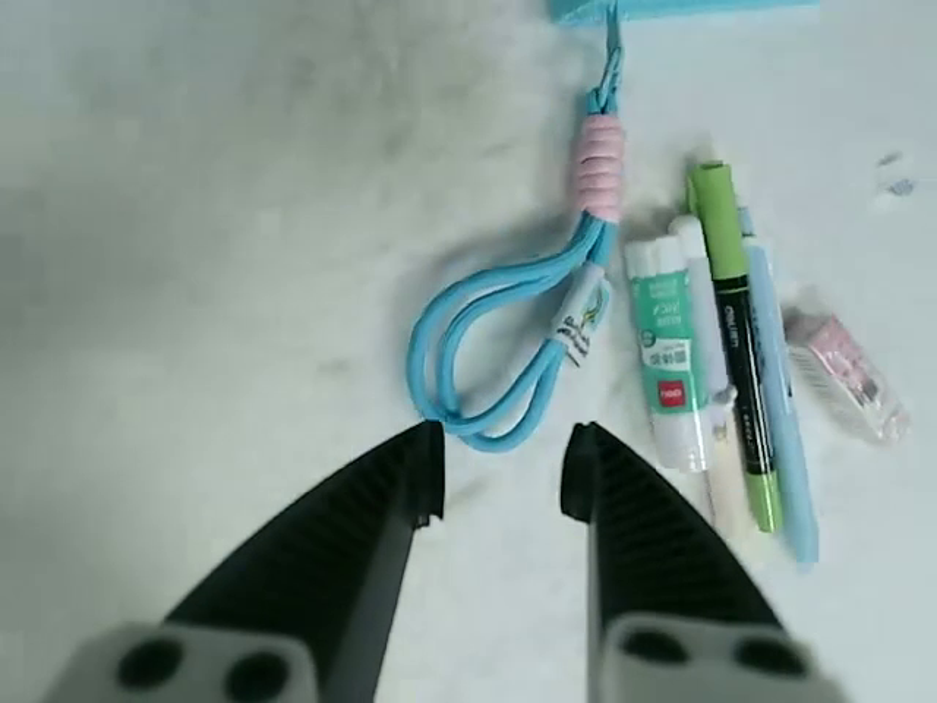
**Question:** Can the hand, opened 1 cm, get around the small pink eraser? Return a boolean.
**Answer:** false

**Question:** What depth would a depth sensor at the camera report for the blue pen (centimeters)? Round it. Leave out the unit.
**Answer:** 25

